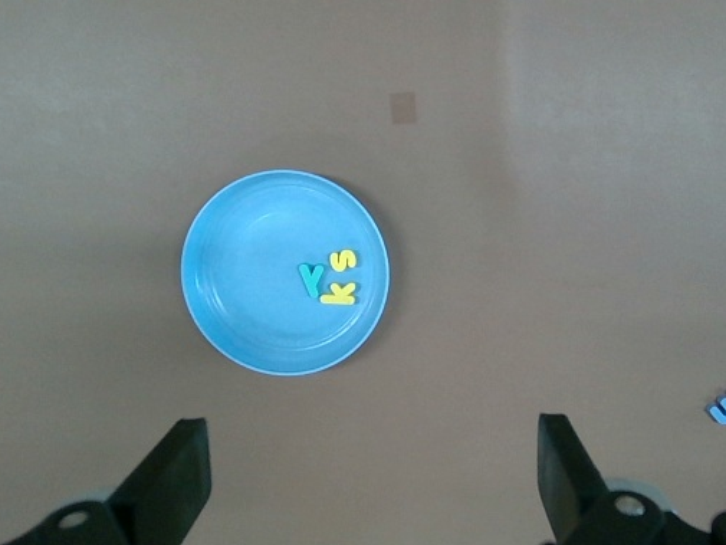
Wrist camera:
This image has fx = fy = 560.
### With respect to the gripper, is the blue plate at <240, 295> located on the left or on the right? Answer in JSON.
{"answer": "left"}

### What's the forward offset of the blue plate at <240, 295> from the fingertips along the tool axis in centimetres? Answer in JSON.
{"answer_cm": 38.3}

